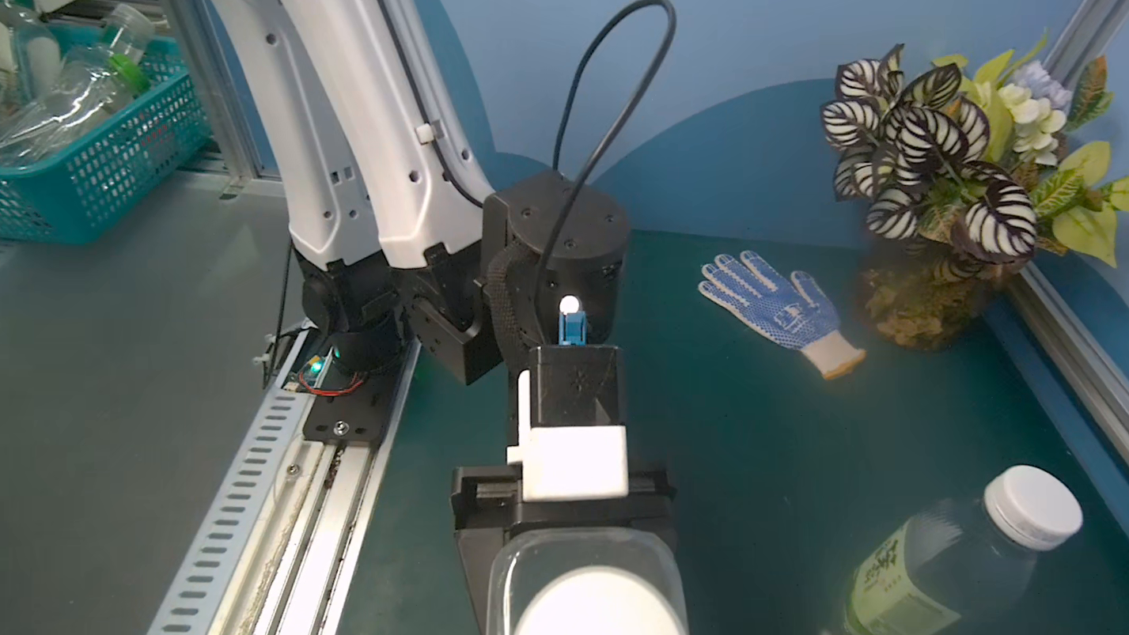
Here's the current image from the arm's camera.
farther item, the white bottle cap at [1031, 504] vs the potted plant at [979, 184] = the potted plant
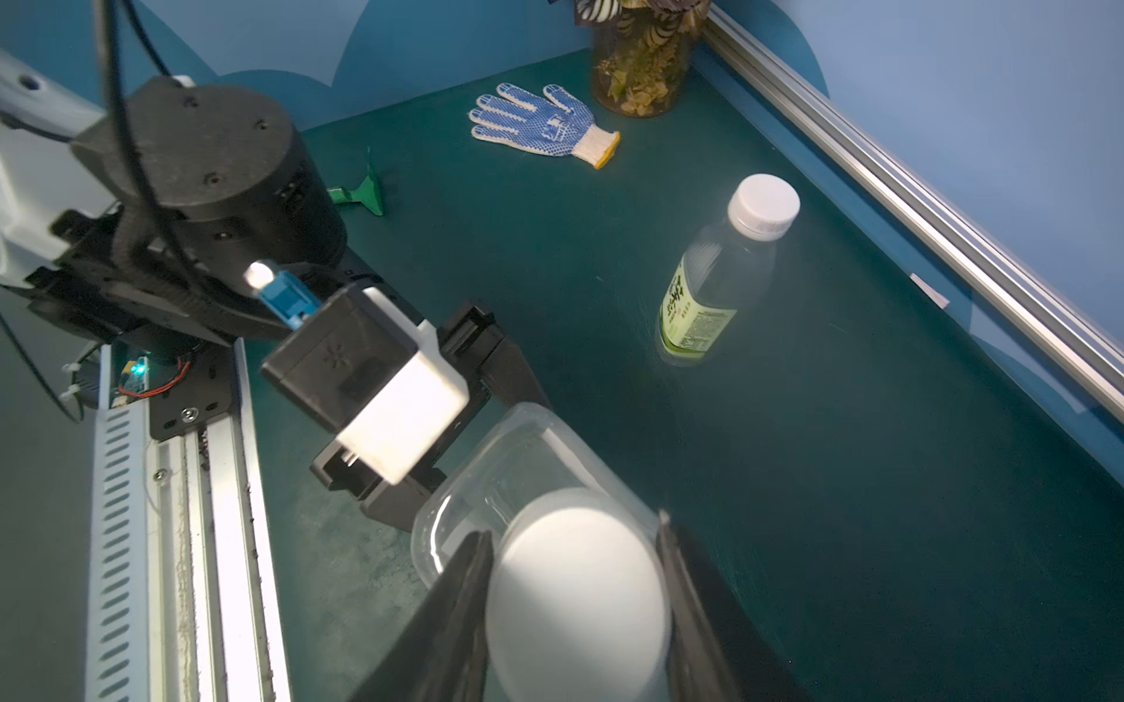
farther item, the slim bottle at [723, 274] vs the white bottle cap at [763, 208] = the slim bottle
